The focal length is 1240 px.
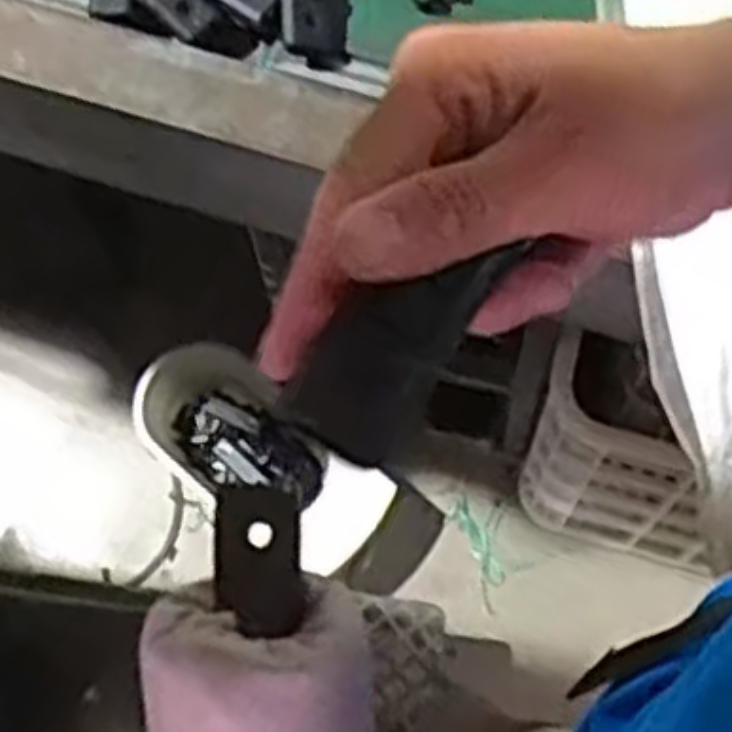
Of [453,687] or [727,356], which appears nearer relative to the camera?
[727,356]

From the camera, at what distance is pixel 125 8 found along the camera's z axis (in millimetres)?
638

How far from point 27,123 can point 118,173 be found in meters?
0.055

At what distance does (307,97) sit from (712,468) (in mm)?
275

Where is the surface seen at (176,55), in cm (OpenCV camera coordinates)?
(-9.7, -15.9, 63.0)

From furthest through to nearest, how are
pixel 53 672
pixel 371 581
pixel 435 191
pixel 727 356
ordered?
pixel 371 581 → pixel 53 672 → pixel 727 356 → pixel 435 191

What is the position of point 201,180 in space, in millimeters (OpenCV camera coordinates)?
(-89, -100, 668)

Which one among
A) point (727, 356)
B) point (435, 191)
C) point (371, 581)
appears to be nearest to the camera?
point (435, 191)

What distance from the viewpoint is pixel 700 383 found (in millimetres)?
598

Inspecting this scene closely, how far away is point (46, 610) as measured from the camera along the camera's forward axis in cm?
131.2

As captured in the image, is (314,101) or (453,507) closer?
(314,101)

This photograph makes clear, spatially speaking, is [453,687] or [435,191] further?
[453,687]

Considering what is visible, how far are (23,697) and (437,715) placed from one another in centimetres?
43.8

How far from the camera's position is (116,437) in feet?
4.808

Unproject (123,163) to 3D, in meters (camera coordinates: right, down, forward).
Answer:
(-0.133, -0.112, 0.680)

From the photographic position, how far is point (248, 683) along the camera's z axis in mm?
217

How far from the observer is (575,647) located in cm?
140.8

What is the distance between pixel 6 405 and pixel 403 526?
499 millimetres

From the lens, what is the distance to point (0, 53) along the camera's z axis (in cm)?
63.5

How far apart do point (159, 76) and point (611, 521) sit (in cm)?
84.5

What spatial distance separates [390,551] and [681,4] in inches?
34.47

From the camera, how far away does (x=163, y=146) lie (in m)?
0.642

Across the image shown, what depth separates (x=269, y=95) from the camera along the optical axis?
62.5cm
